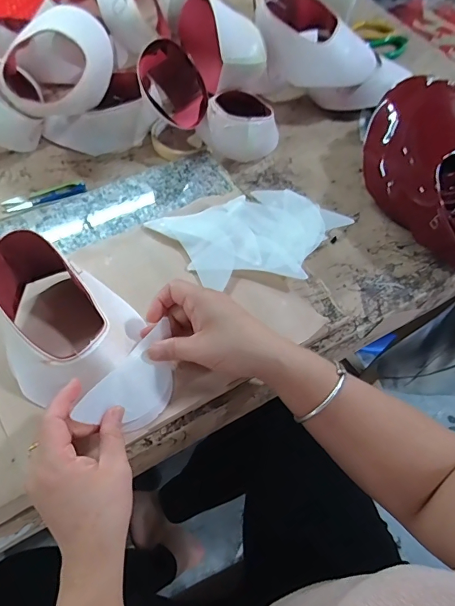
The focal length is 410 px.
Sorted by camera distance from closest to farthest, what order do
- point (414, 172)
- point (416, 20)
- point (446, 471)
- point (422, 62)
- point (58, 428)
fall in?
1. point (58, 428)
2. point (446, 471)
3. point (414, 172)
4. point (422, 62)
5. point (416, 20)

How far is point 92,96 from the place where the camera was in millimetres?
542

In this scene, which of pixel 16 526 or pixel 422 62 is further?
pixel 422 62

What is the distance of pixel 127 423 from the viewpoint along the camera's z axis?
0.347 metres

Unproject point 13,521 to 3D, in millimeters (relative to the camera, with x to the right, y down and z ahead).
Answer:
(-184, 188, 334)

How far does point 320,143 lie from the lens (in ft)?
1.990

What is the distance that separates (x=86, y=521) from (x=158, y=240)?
0.295 meters

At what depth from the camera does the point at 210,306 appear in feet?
1.134

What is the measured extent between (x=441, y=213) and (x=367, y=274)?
0.317 feet

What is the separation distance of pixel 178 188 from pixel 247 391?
0.877 feet

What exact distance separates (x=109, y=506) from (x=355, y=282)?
35.1 cm

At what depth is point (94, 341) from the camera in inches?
13.82

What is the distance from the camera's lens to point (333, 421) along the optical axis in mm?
352

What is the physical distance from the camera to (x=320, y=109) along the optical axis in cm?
64.4

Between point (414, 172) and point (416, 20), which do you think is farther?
point (416, 20)

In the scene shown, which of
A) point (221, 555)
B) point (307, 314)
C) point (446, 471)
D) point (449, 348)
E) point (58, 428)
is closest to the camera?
point (58, 428)

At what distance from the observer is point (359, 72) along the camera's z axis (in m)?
0.603

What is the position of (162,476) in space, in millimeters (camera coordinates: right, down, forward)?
(-168, 450, 1023)

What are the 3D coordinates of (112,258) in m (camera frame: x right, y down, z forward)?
(-0.127, -0.047, 0.455)

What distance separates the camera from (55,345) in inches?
15.35

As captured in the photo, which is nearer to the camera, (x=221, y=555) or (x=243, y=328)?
(x=243, y=328)

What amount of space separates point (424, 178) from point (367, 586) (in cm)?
41.9

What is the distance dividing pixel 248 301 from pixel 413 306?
0.196 metres
